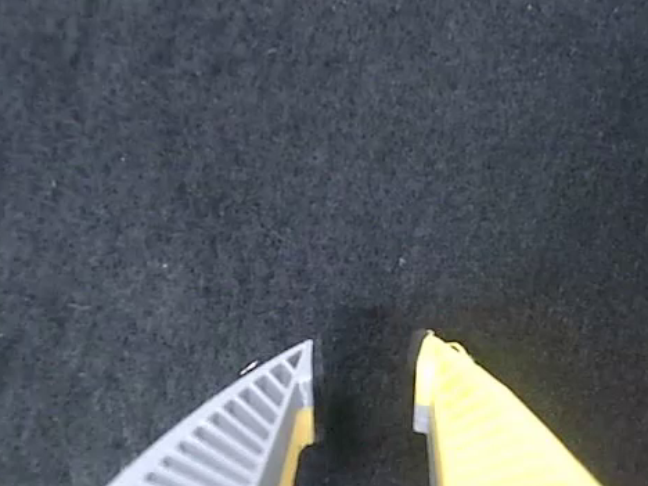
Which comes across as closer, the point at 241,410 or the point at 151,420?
the point at 241,410

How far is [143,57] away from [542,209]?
9.5 cm

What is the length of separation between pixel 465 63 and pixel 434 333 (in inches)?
2.45

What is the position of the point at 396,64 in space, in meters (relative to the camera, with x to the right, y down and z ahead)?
(0.016, -0.040, 0.143)

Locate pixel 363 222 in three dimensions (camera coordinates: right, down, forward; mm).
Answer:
(9, -5, 142)

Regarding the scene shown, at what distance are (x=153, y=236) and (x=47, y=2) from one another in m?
0.05

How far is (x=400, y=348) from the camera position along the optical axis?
141mm

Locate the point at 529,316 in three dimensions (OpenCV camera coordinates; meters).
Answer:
(0.048, 0.017, 0.144)

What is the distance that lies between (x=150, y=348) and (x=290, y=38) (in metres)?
0.07

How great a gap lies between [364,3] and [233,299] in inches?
2.84

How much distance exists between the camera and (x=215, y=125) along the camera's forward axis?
0.14 m

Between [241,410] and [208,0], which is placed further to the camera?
[208,0]

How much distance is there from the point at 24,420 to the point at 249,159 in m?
0.07

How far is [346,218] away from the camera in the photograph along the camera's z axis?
14.1cm

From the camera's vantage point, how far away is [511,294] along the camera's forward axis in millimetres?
144

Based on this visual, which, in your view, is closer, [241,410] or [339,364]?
[241,410]

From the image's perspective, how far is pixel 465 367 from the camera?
116 millimetres

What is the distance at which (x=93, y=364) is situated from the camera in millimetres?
137

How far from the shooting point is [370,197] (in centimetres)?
14.2

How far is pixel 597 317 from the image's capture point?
14.5cm

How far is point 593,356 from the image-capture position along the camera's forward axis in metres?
0.14
